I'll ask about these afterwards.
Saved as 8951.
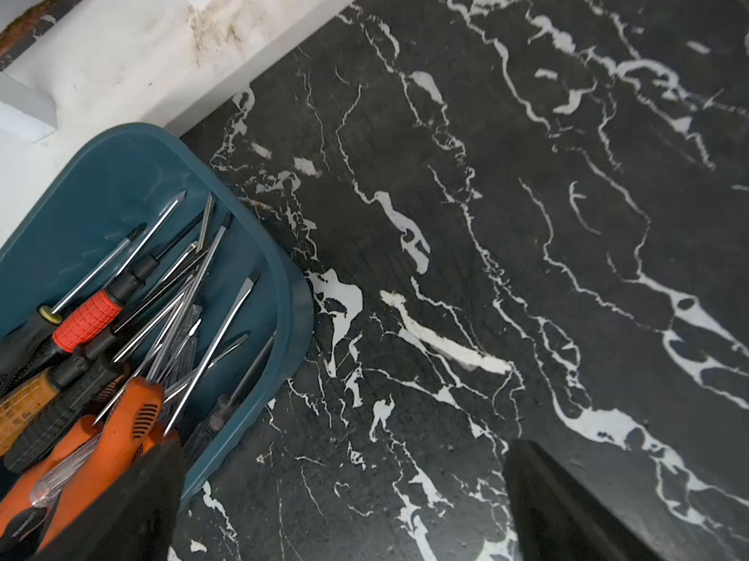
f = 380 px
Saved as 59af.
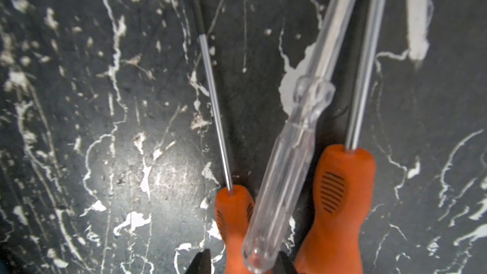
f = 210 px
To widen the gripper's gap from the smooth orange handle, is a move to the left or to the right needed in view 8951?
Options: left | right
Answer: right
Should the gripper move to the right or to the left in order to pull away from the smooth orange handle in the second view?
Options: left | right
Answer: left
